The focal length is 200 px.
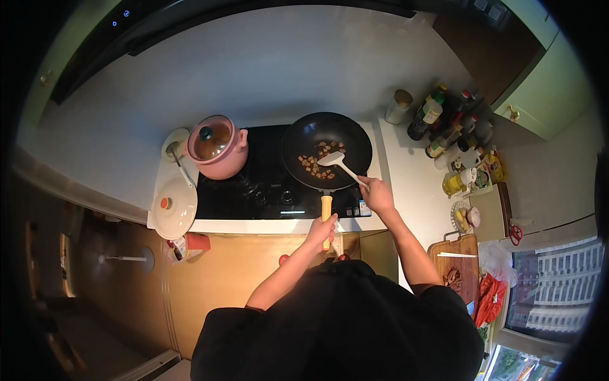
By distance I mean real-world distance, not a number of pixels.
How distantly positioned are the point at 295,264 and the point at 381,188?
0.965 ft

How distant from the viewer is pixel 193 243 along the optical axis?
4.266 feet

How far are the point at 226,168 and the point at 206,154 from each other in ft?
0.337

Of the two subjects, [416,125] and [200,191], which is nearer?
[416,125]

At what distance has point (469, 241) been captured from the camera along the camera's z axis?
61.9 cm

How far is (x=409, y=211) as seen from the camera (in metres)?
0.691

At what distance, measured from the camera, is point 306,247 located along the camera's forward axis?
19.99 inches

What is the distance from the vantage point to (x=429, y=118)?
1.992 feet

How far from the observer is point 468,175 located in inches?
21.51

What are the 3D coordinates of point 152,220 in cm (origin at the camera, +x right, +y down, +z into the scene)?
(-78.7, 11.0, 75.1)

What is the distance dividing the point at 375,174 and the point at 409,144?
213 millimetres

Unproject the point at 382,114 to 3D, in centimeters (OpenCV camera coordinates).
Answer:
(32.7, -37.1, 77.2)

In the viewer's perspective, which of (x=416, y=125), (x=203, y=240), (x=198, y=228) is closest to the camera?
(x=416, y=125)

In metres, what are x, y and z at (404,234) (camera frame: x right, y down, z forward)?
(0.232, 0.085, 0.428)

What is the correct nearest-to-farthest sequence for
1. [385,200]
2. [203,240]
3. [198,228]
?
[385,200] < [198,228] < [203,240]

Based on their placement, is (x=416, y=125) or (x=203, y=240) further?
(x=203, y=240)

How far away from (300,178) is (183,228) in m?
0.596

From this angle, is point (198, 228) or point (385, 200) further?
point (198, 228)

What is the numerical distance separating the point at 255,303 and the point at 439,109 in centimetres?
87.2

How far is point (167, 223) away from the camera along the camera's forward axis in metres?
0.746

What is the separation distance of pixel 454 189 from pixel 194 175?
119.4 cm

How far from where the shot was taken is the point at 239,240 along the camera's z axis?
1.523m

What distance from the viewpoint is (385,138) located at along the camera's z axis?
0.765m
